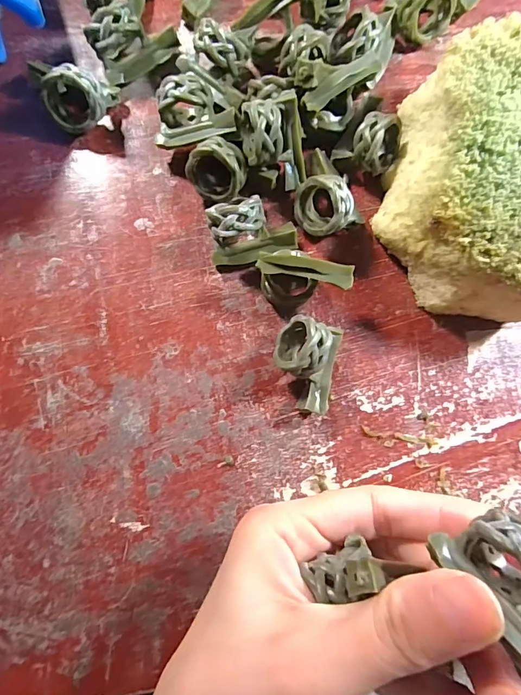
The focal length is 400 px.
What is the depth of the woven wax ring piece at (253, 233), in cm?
17.3
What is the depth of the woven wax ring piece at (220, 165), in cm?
17.5
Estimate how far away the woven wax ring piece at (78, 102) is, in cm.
17.4
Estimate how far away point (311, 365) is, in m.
0.154
